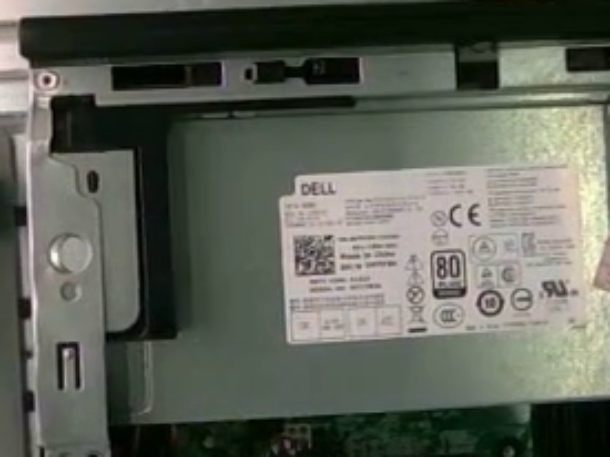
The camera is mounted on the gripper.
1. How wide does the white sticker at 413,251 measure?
42 millimetres
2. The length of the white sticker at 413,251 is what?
76 millimetres
